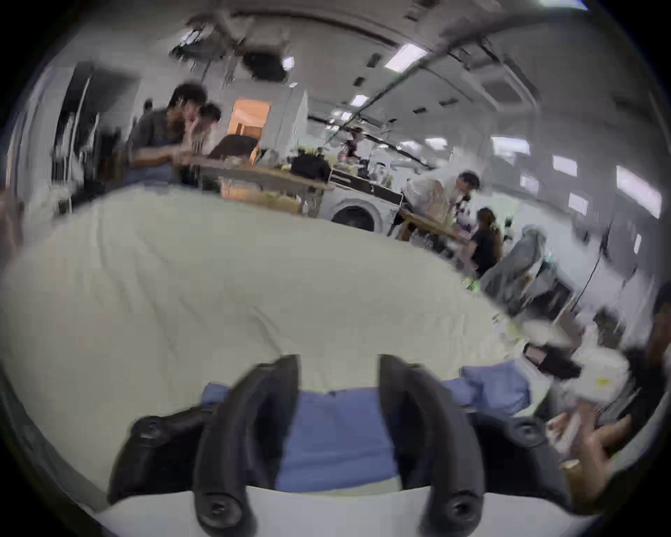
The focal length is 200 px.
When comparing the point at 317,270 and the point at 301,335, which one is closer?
the point at 301,335

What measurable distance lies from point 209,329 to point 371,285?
418 millimetres

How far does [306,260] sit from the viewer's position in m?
0.548

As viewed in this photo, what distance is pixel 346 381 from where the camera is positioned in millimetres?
265

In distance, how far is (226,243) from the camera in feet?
1.559

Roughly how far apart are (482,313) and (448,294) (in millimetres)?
189

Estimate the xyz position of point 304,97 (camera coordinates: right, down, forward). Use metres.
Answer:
(-0.950, -5.206, 4.529)

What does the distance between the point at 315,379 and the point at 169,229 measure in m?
0.542

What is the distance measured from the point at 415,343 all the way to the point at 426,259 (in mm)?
728

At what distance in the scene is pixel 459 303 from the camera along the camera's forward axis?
0.656 meters

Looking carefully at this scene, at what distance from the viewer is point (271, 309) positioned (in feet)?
1.118

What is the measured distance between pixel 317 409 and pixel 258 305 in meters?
0.203

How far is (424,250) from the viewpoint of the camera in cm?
118.4

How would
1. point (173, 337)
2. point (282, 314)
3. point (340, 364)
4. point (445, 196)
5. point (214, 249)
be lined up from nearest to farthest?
point (173, 337)
point (340, 364)
point (282, 314)
point (214, 249)
point (445, 196)

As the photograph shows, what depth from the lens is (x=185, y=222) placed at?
48.6 centimetres

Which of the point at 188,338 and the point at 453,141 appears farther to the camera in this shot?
the point at 453,141

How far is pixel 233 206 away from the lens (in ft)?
2.529

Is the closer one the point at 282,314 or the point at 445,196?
the point at 282,314

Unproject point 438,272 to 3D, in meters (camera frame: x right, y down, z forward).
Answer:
(0.496, 0.018, 0.884)

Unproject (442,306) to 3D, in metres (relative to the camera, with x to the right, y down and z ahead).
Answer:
(0.352, 0.123, 0.593)

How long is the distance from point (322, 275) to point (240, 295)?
224 mm

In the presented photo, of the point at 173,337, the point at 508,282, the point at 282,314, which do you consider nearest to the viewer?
the point at 173,337

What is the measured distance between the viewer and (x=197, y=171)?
41.46 inches
